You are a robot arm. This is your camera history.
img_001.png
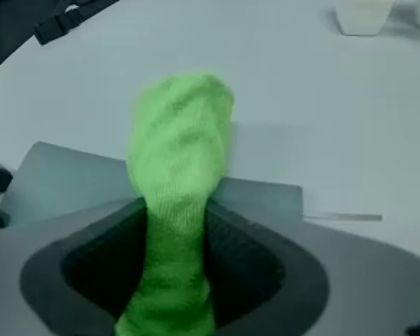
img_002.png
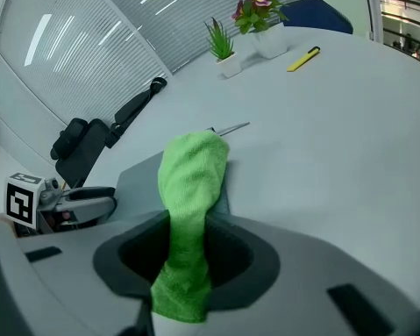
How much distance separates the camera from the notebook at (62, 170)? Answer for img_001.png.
Depth: 14.7 centimetres.
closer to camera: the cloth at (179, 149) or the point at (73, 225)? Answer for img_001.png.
The point at (73, 225) is closest.
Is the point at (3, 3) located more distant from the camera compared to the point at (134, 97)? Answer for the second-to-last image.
yes
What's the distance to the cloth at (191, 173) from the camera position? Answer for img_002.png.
10.7 centimetres.
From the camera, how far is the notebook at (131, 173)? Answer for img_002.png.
Looks like 22.1 centimetres.
